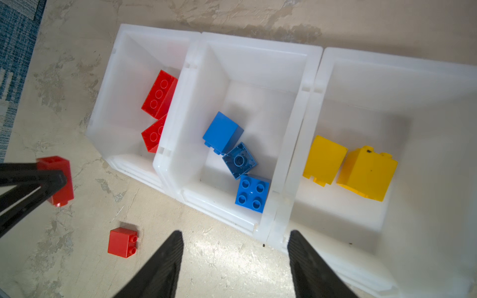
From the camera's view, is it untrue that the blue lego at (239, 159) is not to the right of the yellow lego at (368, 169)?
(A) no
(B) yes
A
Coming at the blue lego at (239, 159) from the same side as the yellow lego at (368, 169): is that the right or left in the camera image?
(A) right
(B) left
A
